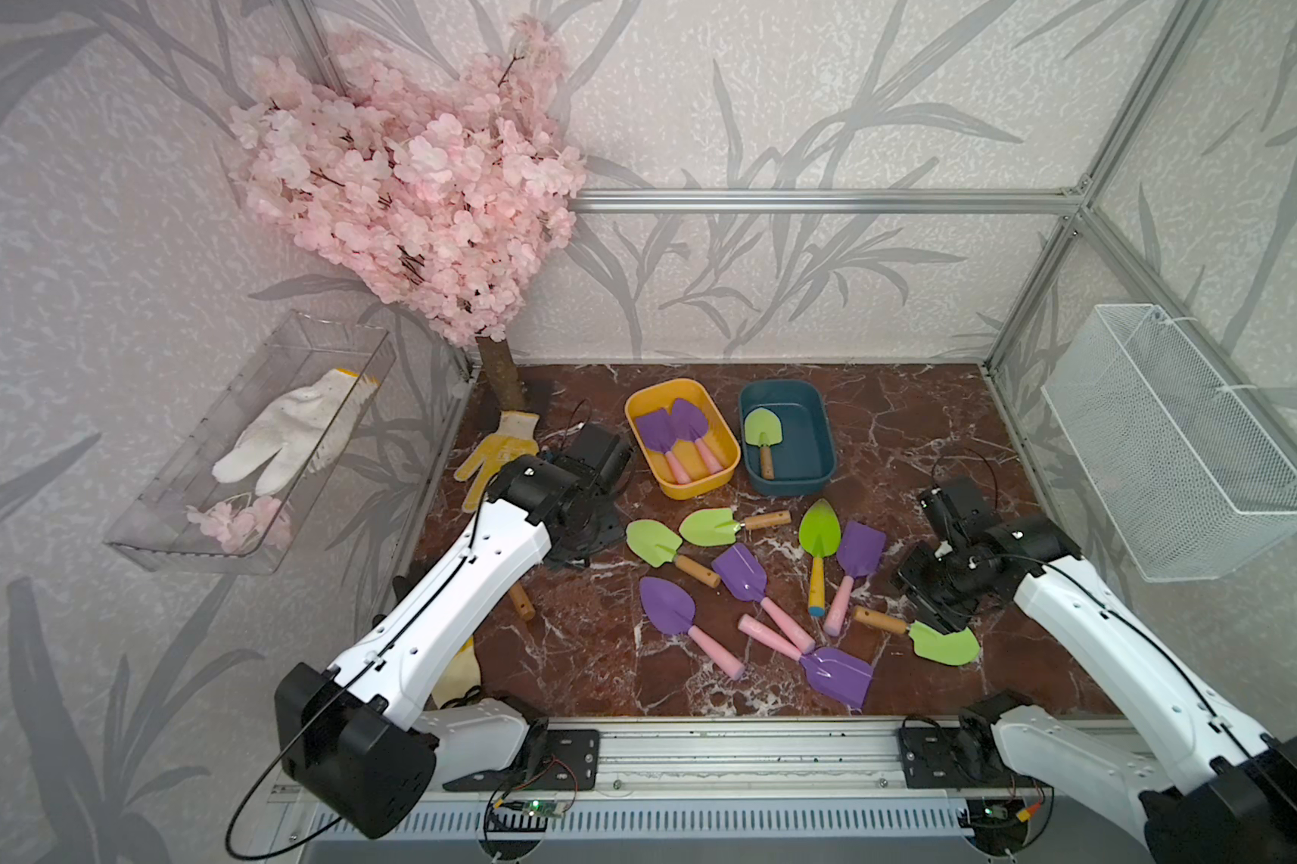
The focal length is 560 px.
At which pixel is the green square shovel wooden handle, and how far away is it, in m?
(762, 428), 1.108 m
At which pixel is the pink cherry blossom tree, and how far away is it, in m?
(446, 187), 0.672 m
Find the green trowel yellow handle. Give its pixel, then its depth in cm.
(819, 530), 96.9 cm
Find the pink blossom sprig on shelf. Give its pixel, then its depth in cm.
(248, 528), 60.0 cm
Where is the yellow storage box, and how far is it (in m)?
(689, 448), 1.081 m
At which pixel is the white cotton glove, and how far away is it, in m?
(309, 428), 0.704 m
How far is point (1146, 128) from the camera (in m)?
0.852
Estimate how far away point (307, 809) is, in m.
0.716
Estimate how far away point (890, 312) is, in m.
1.190
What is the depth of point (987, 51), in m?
0.810
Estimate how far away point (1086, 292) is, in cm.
99.3
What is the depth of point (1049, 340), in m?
1.096
